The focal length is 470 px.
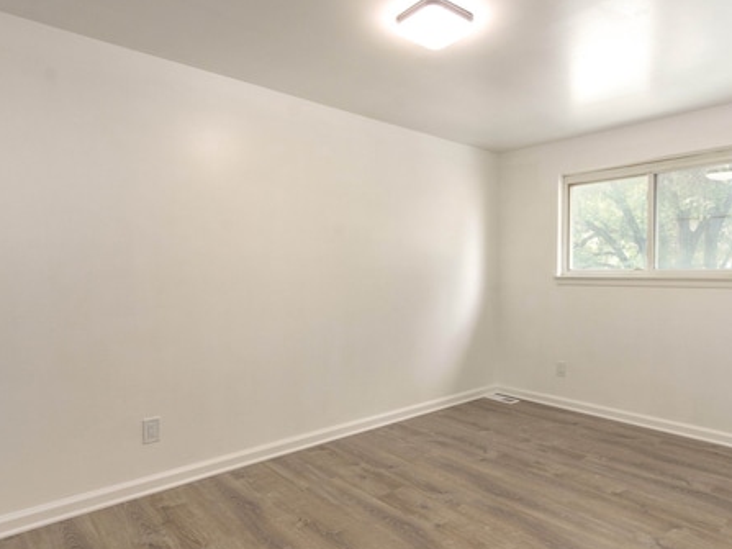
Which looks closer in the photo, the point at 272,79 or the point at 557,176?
the point at 272,79

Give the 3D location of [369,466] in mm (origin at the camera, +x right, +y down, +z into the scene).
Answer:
(32, 1180, 2901)

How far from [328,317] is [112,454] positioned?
147 centimetres

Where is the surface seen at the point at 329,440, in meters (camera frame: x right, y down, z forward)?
(-0.24, 1.17, 3.37)

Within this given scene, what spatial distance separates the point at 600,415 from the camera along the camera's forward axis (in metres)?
3.72

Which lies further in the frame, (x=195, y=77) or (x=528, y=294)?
(x=528, y=294)

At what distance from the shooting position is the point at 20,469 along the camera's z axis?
234 cm

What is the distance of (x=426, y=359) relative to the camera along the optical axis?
13.1 ft

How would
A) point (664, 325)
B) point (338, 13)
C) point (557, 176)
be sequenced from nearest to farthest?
point (338, 13) < point (664, 325) < point (557, 176)

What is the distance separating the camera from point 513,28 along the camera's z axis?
7.23 feet

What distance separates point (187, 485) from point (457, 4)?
2817mm

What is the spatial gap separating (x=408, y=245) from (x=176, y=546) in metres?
2.54

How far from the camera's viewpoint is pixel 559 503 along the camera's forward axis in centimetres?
232

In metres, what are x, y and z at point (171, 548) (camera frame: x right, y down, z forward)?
(-0.82, 1.17, 2.11)

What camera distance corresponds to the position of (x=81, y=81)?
248cm

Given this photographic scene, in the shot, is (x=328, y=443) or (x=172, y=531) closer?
(x=172, y=531)

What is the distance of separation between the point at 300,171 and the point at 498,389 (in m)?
2.86

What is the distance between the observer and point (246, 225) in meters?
3.02

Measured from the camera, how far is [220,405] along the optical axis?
9.58 ft

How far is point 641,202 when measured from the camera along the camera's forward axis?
3.60 metres

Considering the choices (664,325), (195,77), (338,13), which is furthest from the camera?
(664,325)

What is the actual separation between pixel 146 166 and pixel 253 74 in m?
0.82

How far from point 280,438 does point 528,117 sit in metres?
2.90
